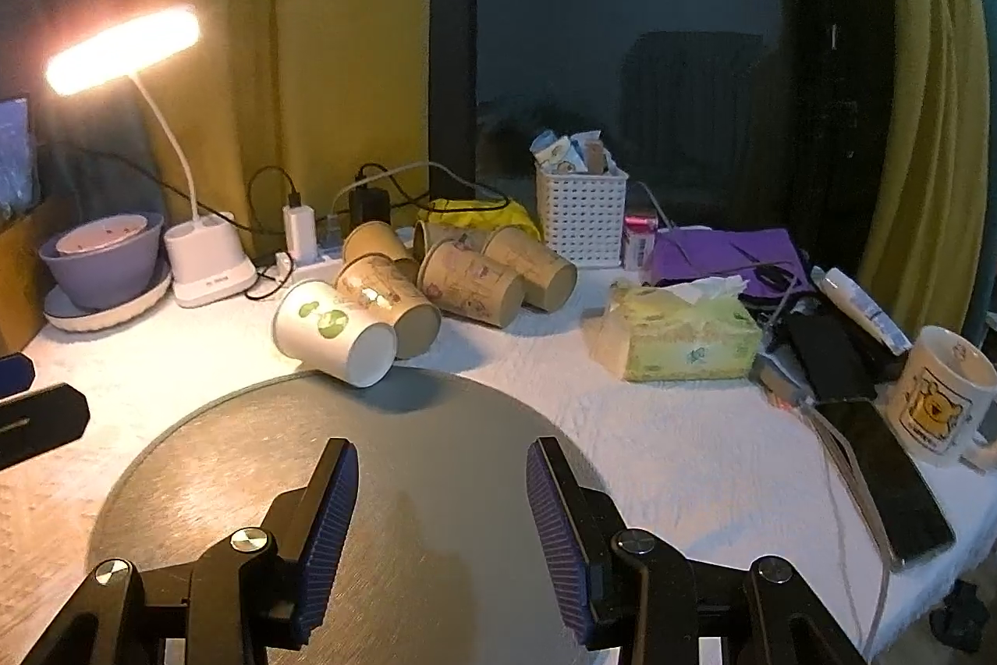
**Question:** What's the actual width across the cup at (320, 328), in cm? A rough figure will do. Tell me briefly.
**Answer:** The breadth of the cup at (320, 328) is about 6 cm.

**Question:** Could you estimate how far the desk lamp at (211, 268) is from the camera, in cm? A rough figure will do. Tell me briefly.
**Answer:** In camera coordinates, the desk lamp at (211, 268) has a depth of 52 cm.

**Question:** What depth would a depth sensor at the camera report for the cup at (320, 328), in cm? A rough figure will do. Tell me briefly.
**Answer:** The camera is separated from the cup at (320, 328) by 35 cm.

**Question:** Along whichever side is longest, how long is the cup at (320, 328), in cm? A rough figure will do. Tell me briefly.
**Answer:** From one end to the other, the cup at (320, 328) is roughly 10 cm.

